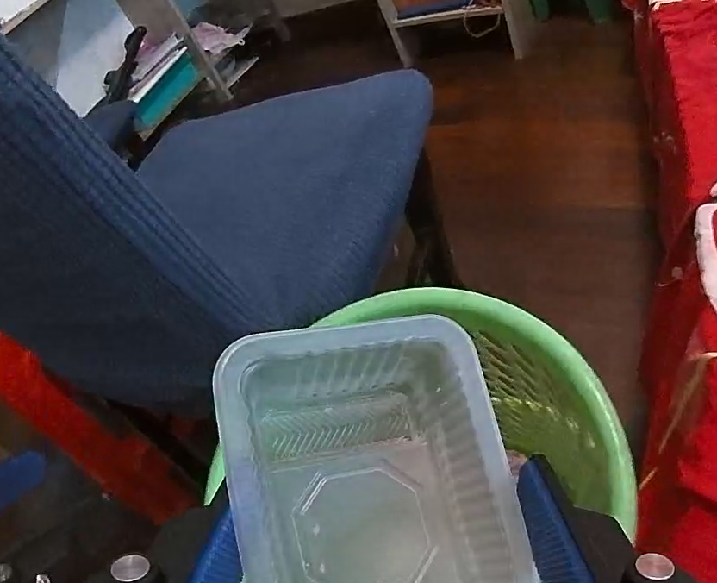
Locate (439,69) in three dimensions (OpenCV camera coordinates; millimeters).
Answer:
(233, -661, 1465)

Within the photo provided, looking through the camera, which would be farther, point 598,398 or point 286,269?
point 286,269

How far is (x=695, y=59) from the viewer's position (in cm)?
42.6

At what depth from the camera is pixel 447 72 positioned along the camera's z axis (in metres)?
1.44

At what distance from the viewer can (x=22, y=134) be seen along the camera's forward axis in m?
0.19

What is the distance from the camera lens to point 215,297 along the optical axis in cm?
32.0

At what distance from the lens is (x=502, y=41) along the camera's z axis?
4.734 ft

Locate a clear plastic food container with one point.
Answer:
(380, 522)

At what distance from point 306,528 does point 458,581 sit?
1.70 inches

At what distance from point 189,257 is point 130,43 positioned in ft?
5.52

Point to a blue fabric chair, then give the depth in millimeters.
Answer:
(61, 151), 207 millimeters

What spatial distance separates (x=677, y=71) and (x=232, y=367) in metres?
0.54

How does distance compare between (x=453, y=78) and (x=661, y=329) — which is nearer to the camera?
(x=661, y=329)

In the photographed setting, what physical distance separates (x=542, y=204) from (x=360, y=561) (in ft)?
3.23

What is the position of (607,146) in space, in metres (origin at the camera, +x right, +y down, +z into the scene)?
(0.535, -0.324, 1.032)

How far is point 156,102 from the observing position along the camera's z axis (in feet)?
5.37

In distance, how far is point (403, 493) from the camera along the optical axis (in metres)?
0.14

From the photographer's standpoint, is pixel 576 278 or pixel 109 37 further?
pixel 109 37

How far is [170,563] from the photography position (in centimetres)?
7.7
